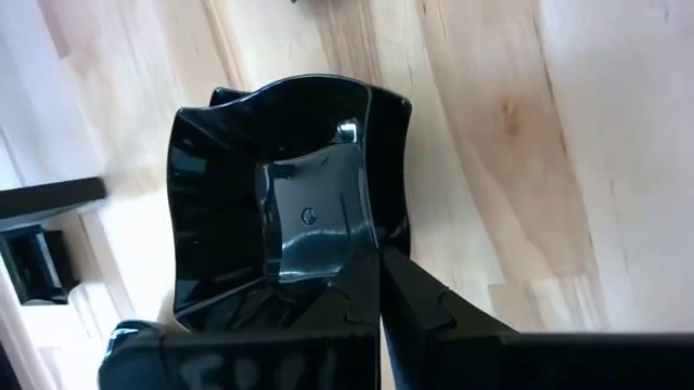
What's farther from the viewpoint: pixel x=375, y=264 or pixel x=294, y=273? Reply in plain English.
Farther: pixel x=294, y=273
If you measured from the camera, would pixel x=288, y=139 or pixel x=143, y=216 be closer? Reply in plain English.
pixel x=288, y=139
I want to know how far pixel x=480, y=49 is from the camera. (Unit: cm) Reply in plain English.
Its depth is about 13.8 cm.
Depth of pixel x=245, y=226 from the viewer? (Unit: cm) Reply in plain English.
It's about 14.8 cm away.
From this vantage point, how far off is pixel x=498, y=88? (Unit: cm) Reply in plain English.
13.9 cm.
